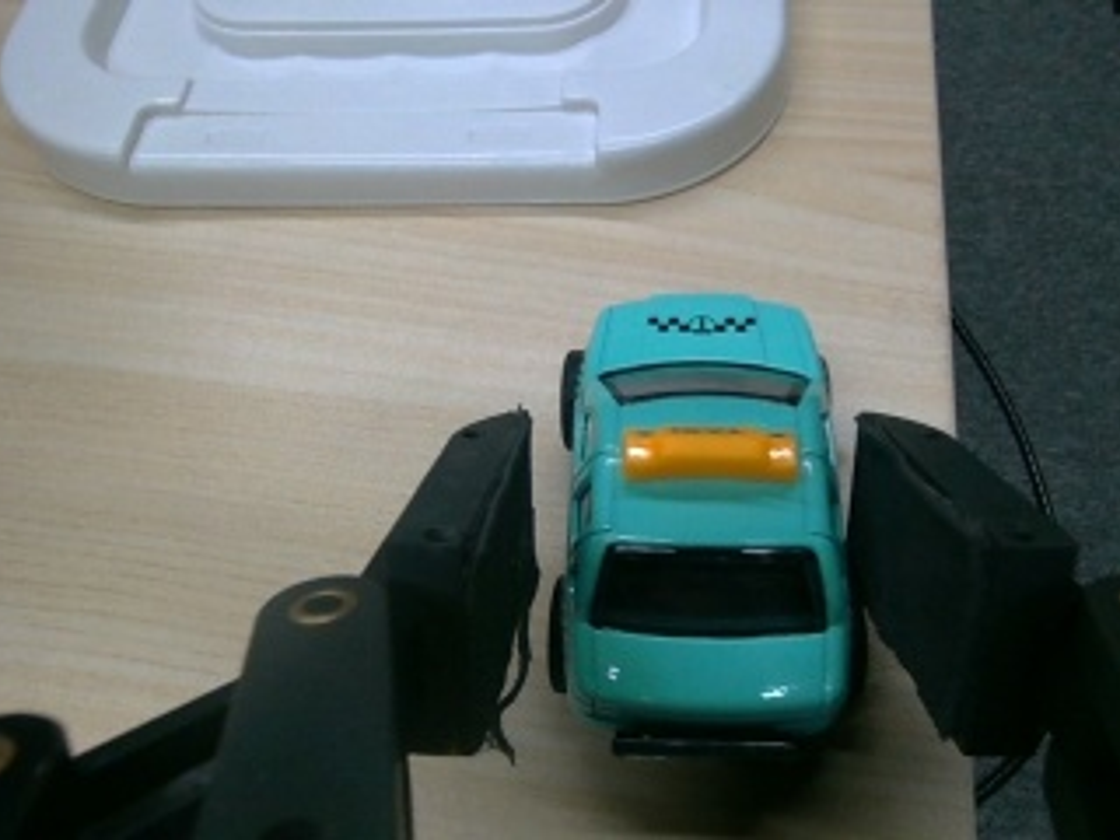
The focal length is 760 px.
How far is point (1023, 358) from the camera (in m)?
0.841
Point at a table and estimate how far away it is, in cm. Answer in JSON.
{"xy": [204, 383], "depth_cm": 13.6}
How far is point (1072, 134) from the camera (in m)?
0.979
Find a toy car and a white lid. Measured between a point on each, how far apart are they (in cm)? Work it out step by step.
Toy car: pixel (705, 509), depth ≈ 8.5 cm
White lid: pixel (397, 106), depth ≈ 15.4 cm
Offset across the image ≈ 9.2 cm
Depth offset = 15.4 − 8.5 = 6.9 cm
Distance = √(offset across the image² + depth offset²) = √(9.2² + 6.9²) = 11.5 cm
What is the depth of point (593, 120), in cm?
14.7
